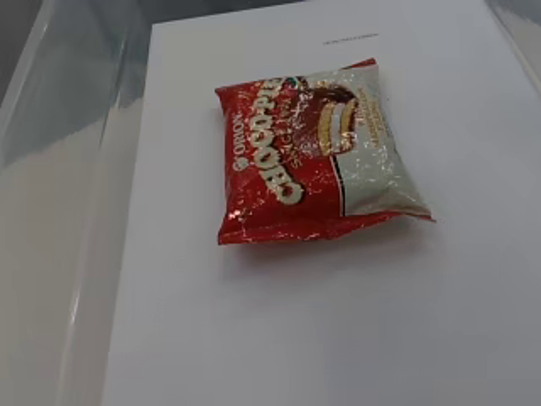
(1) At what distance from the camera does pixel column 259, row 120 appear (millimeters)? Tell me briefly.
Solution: Depth: 257 millimeters.
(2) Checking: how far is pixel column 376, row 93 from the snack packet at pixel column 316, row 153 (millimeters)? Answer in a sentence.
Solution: That's roughly 59 millimeters.
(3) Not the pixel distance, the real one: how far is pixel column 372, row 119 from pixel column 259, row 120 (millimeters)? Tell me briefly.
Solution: roughly 56 millimeters
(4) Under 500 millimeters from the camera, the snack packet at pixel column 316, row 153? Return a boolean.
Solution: True
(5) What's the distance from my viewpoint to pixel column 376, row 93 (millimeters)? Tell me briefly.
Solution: Estimated at 271 millimeters.
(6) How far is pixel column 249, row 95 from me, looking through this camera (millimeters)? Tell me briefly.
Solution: About 273 millimeters from the camera.
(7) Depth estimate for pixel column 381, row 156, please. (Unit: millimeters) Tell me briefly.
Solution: About 235 millimeters.
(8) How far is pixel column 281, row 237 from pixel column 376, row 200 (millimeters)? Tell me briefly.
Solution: Roughly 44 millimeters.
